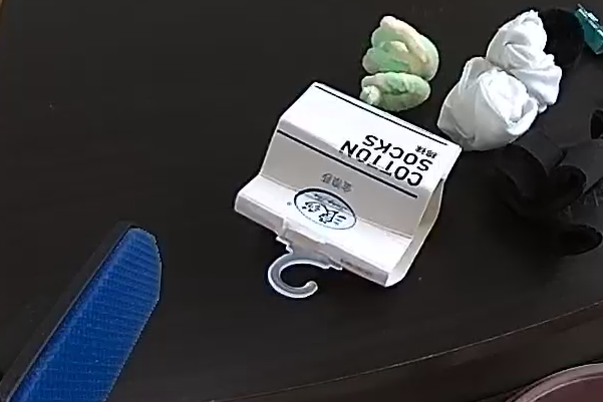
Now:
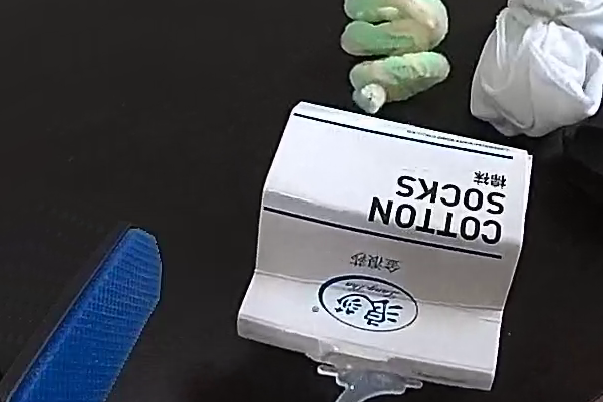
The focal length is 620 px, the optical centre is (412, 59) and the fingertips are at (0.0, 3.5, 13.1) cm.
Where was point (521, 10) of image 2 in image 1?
[485, 61]
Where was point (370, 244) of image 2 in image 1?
[336, 168]
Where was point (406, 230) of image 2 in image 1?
[360, 164]
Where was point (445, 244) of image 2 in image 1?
[383, 179]
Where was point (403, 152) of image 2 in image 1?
[375, 122]
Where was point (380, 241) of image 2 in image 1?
[343, 167]
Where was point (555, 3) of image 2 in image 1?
[509, 60]
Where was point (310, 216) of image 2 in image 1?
[302, 140]
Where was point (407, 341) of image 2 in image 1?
[341, 236]
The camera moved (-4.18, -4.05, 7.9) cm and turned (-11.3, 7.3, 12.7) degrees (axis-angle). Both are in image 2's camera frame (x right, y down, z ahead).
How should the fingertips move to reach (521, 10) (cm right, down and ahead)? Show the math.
Same point in image 1: (485, 61)
Lens distortion: small
With the camera's turn undone = (485, 61) rotated by (11.3, -7.3, -12.7) degrees = (392, -69)
Disparity in x = 392 - 521 = -129 px
Pixels from centre = 392 - 412 = -20 px
Depth = (focal length * move right - pixels from centre * move ahead) / disparity = (620 * (-4.18) - (-20) * 7.9) / (-129) = (-2591.6 - (-158)) / (-129) = -2433.6 / (-129) = 18.9 cm
Right of the camera = (x - centre x) * depth / focal length = (521 - 412) * 18.9 / 620 = 3.3 cm
Down from the camera = (y - centre y) * depth / focal length = (10 - 59) * 18.9 / 620 = -1.5 cm
Offset = (right, down, depth) - fingertips = (3.3, -1.5, 18.9) - (0.0, 3.5, 13.1) = (3.3, -5.0, 5.8) cm
Between the fingers? no
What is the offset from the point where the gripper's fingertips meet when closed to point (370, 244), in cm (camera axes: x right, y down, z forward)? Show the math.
Same point in image 1: (336, 168)
Lens distortion: small
With the camera's turn undone = (336, 168) rotated by (11.3, -7.3, -12.7) degrees = (269, 69)
Disparity in y = 69 - 244 = -175 px
Pixels from centre = 69 - 59 = 10 px
Depth = (focal length * move down - pixels from centre * move ahead) / disparity = (620 * (-4.05) - 10 * 7.9) / (-175) = (-2511 - 79) / (-175) = -2590 / (-175) = 14.8 cm
Right of the camera = (x - centre x) * depth / focal length = (370 - 412) * 14.8 / 620 = -1.0 cm
Down from the camera = (y - centre y) * depth / focal length = (244 - 59) * 14.8 / 620 = 4.4 cm
Offset = (right, down, depth) - fingertips = (-1.0, 4.4, 14.8) - (0.0, 3.5, 13.1) = (-1.0, 0.9, 1.7) cm
Between the fingers? maybe
